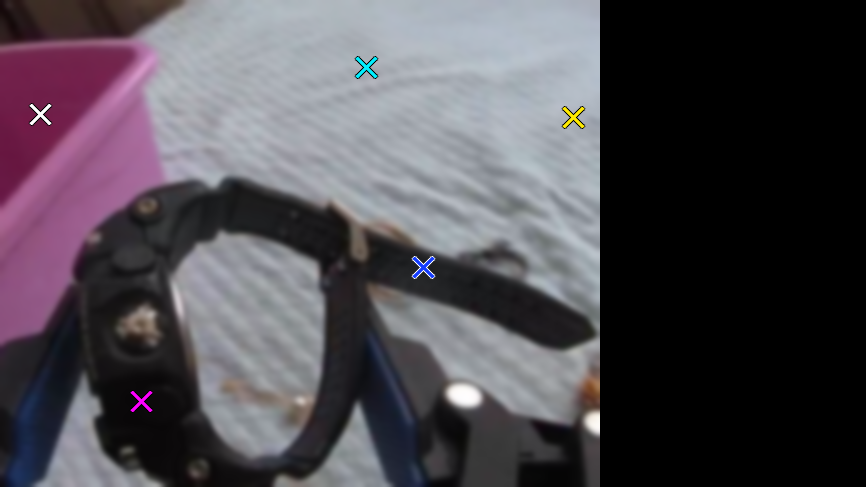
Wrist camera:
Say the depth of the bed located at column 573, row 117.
51.8 cm

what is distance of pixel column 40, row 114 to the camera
45.1 cm

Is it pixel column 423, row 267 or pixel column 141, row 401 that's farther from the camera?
pixel column 423, row 267

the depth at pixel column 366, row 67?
62.6 cm

